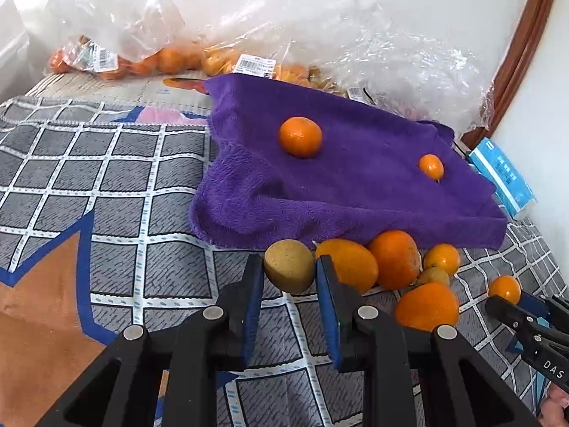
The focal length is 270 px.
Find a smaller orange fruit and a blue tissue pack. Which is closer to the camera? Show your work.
Smaller orange fruit: at (299, 134), depth ≈ 22.9 cm
Blue tissue pack: at (490, 161), depth ≈ 38.3 cm
Compare the depths: 22.9 < 38.3
Closer: smaller orange fruit
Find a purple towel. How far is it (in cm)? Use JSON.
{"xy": [363, 184], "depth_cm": 24.5}
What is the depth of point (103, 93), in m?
0.229
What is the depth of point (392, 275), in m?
0.154
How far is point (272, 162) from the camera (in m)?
0.217
